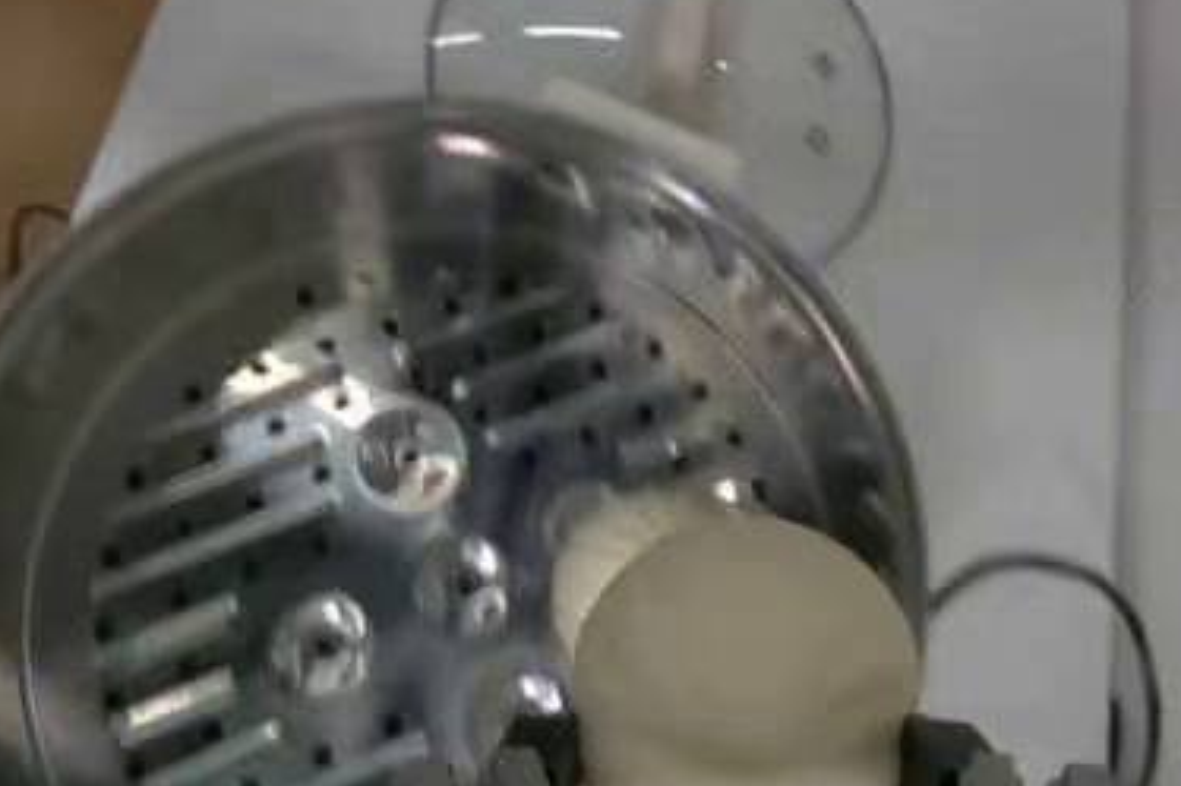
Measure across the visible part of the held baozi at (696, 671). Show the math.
Real size ≈ 7.6 cm
Endpoints: (576, 670), (920, 675)
Size in the image = √((920 - 576)² + (675 - 670)²) = 344 px
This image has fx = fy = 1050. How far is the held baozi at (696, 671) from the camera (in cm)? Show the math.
Depth = focal length · real size / size in the image = 1050 · 7.6 / 344 = 23.2 cm
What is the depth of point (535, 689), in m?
0.375
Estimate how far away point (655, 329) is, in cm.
41.5
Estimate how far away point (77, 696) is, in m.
0.339
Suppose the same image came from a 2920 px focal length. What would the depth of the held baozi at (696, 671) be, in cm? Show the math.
Depth = focal length · real size / size in the image = 2920 · 7.6 / 344 = 64.5 cm
